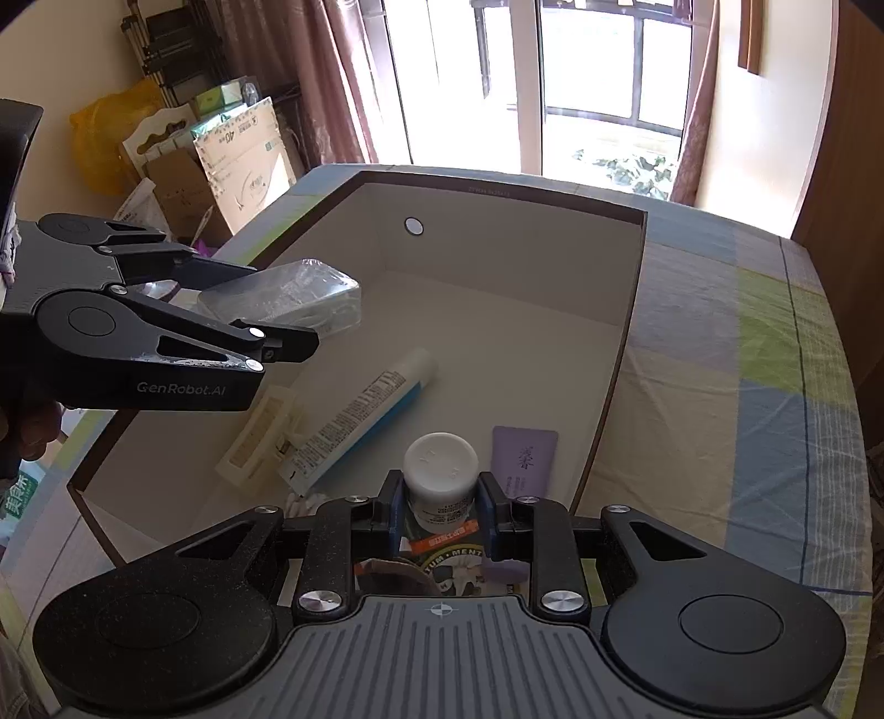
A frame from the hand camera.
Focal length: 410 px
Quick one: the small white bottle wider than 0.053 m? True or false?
false
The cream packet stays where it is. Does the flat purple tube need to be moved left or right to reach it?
left
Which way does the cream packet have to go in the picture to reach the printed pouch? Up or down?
down
